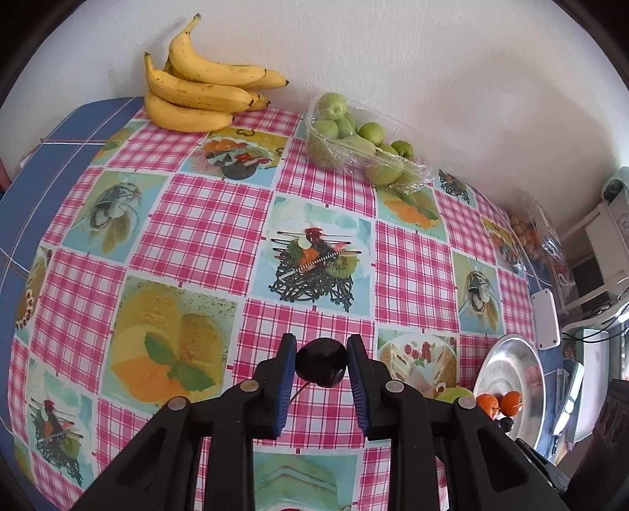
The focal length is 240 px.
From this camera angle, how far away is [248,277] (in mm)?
207

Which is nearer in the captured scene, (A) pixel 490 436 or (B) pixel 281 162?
(A) pixel 490 436

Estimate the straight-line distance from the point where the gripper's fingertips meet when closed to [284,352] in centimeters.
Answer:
3.4

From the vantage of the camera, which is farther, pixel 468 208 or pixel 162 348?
pixel 468 208

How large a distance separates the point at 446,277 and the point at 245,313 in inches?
9.50

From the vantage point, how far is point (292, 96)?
30.5cm

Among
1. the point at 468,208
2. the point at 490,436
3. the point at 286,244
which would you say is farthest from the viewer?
the point at 468,208

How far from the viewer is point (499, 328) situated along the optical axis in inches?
11.03

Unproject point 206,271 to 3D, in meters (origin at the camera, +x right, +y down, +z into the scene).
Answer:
(-0.099, -0.005, 0.197)

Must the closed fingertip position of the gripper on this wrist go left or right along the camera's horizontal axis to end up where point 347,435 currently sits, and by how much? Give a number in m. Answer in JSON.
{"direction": "right", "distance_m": 0.025}

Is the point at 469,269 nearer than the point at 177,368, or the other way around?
the point at 177,368

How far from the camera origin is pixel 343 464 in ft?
0.54

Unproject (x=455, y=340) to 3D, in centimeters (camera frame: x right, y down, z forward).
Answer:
(16.2, 7.5, 24.6)

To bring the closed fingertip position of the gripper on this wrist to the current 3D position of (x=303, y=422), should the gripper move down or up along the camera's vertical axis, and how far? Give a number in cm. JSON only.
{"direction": "down", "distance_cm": 8.4}

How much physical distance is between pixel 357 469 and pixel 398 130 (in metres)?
0.45

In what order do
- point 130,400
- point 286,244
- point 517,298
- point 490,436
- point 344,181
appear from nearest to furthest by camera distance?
point 490,436 → point 130,400 → point 286,244 → point 344,181 → point 517,298

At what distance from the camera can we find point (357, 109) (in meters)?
0.30

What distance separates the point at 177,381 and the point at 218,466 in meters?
0.15

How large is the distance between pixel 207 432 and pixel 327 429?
0.462 ft

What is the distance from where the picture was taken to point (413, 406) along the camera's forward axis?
0.213 feet

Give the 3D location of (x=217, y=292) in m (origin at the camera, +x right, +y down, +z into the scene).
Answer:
(-0.087, 0.013, 0.194)

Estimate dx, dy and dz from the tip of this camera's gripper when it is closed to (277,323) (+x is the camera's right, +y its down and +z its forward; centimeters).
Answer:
(-3.5, 0.5, 6.8)

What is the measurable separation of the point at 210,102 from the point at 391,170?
24.8 centimetres

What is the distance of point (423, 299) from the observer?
0.26 m

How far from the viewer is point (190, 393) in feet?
0.51

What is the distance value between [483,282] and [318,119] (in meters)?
0.33

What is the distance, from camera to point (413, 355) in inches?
8.78
